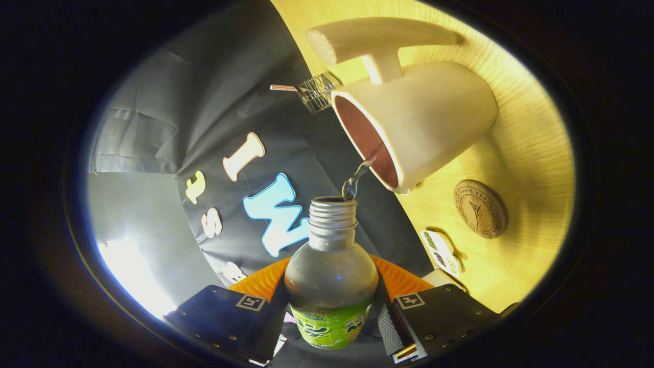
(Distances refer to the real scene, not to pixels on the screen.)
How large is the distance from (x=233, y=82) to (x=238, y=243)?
3.214ft

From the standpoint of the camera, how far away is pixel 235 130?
0.816m

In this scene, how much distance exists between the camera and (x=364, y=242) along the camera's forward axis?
613 millimetres

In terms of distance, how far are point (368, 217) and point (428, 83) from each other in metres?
0.589

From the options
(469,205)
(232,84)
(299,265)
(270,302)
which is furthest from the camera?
(232,84)

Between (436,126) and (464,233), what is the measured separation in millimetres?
264

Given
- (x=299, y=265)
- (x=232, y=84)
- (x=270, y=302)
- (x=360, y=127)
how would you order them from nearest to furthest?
(x=270, y=302) < (x=299, y=265) < (x=360, y=127) < (x=232, y=84)

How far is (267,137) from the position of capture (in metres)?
0.765

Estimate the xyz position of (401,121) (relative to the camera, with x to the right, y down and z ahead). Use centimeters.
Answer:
(3.3, -3.7, 6.8)

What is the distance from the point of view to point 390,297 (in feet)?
0.237

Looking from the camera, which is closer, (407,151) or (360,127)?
(407,151)

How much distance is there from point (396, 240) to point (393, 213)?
12.1 centimetres

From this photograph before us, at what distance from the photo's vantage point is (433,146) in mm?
74

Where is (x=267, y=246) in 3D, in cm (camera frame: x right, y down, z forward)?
(-30.7, 30.7, 72.7)

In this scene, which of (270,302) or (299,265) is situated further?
(299,265)

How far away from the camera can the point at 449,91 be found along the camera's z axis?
0.202 ft

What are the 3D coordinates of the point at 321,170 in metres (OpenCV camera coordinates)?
(-0.044, -0.091, 0.679)

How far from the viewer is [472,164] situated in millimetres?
140

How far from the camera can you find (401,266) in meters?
0.568

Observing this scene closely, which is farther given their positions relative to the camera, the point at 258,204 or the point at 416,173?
the point at 258,204

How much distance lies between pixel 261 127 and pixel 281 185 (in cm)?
39.7

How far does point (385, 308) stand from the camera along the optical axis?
68 millimetres

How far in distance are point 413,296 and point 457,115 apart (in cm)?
11.8
